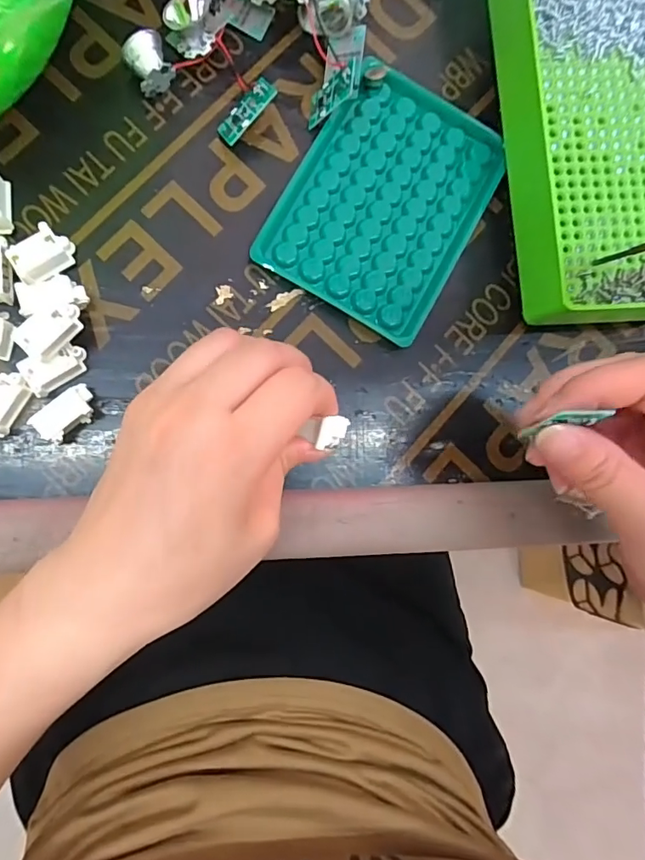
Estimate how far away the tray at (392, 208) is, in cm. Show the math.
Edges: (444, 99), (325, 302)
True span ≈ 12.3 cm
Span in pixels = √((444 - 325)² + (302 - 99)²) = 235 px
Focal length ≈ 500 px
Distance from the camera = focal length · true span / span in pixels = 500 · 12.3 / 235 = 26.2 cm
